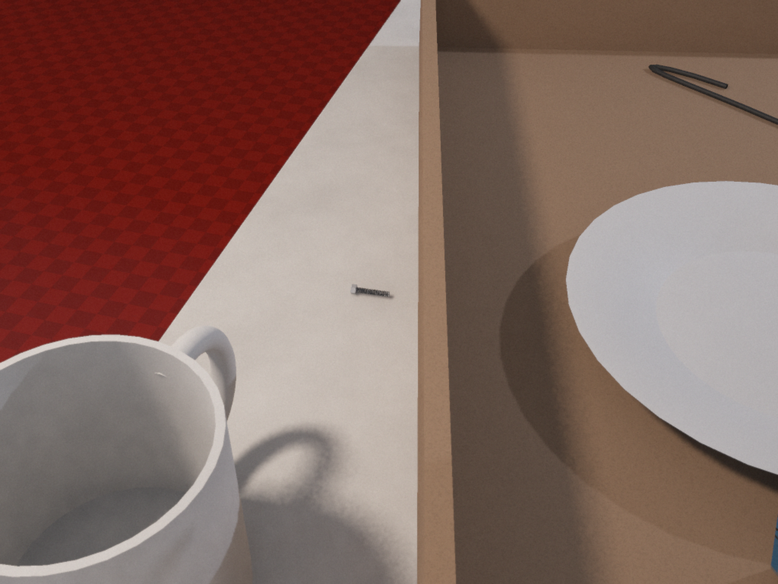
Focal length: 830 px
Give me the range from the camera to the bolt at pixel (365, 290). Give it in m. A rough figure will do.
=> 0.43 meters.
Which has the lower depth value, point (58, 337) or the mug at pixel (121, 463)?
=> The nearer one is the mug at pixel (121, 463).
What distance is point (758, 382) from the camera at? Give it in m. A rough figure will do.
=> About 0.38 meters.
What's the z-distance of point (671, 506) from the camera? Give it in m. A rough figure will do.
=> 0.33 meters.
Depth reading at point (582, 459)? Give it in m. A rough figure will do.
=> I'd say 0.35 meters.
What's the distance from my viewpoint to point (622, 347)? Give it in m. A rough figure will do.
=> I'd say 0.38 meters.
